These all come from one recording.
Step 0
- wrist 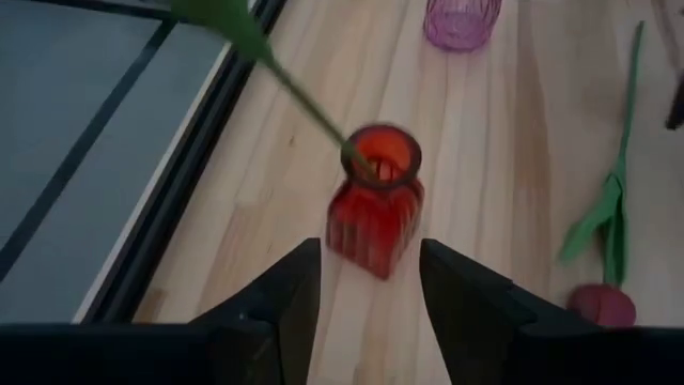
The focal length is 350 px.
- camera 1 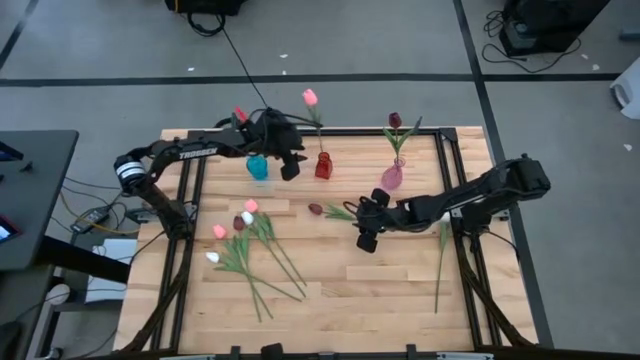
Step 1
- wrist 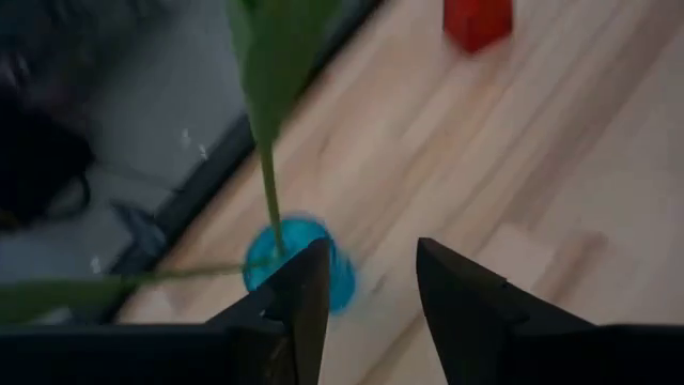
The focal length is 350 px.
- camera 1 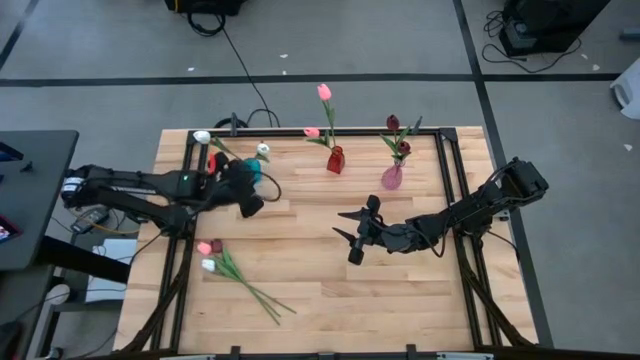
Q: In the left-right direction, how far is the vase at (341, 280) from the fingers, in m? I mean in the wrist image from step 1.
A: Left 0.013m.
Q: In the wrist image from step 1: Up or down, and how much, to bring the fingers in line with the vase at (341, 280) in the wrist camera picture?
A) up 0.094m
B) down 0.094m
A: B
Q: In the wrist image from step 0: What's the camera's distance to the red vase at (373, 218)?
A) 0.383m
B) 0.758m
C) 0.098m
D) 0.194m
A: D
